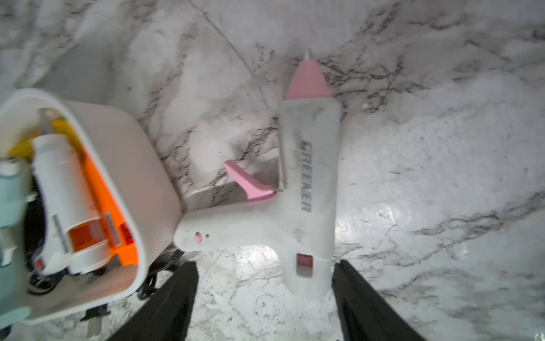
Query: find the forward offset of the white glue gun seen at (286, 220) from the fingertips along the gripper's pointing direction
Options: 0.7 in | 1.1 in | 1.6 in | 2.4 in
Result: 1.6 in
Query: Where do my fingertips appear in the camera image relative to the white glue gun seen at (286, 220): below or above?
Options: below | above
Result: below
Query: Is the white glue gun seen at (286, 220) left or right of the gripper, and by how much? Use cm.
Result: 1.3 cm to the right.
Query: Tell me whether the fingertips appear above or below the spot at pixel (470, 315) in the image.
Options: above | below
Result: above
